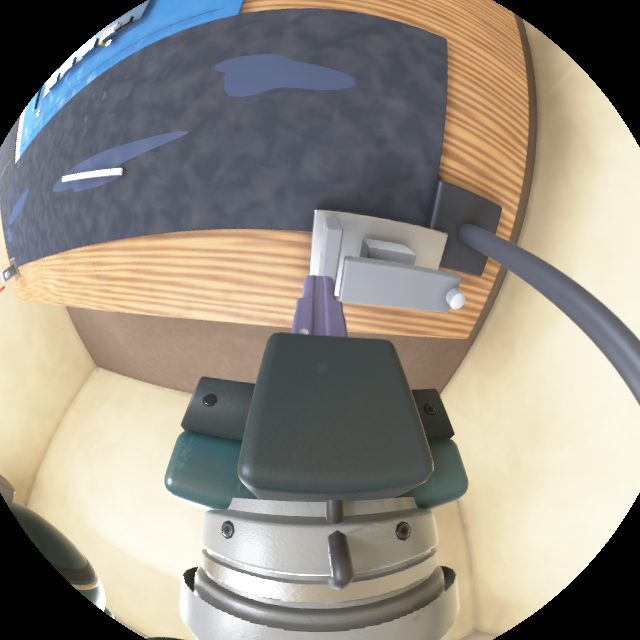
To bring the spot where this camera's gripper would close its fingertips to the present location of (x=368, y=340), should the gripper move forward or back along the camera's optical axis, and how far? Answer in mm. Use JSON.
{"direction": "back", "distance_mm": 115}

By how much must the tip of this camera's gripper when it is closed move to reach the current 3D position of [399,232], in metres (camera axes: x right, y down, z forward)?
(0.122, -0.106, 0.133)

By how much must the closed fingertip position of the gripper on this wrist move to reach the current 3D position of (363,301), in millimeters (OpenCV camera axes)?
(54, 4, 97)

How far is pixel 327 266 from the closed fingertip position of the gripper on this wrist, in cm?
8.7

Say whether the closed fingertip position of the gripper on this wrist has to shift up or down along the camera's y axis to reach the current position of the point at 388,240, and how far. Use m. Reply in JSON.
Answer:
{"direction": "up", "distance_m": 0.095}

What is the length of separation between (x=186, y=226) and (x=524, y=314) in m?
1.624

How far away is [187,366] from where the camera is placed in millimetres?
1568

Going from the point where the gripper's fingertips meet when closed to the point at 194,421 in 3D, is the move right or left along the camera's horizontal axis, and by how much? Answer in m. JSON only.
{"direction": "left", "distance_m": 0.033}

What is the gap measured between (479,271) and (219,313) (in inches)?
20.65

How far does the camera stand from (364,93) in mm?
191

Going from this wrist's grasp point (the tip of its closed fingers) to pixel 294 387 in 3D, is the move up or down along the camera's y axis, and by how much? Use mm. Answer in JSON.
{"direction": "down", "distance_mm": 39}

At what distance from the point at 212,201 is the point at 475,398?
1879 mm

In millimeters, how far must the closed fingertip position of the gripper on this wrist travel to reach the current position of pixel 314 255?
173

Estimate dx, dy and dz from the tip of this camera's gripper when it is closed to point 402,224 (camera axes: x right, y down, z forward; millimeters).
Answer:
(125, -117, 126)

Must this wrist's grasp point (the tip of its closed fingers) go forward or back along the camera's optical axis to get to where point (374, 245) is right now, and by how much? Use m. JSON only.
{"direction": "forward", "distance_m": 0.108}

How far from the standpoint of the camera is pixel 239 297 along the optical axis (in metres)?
0.398

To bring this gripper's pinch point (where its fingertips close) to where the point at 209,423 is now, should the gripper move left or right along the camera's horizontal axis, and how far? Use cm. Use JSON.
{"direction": "left", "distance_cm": 2.9}

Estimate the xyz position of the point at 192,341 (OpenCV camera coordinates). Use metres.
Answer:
(-0.931, 0.157, 1.409)

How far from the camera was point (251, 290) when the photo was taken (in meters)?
0.390

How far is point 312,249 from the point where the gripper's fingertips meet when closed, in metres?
0.172
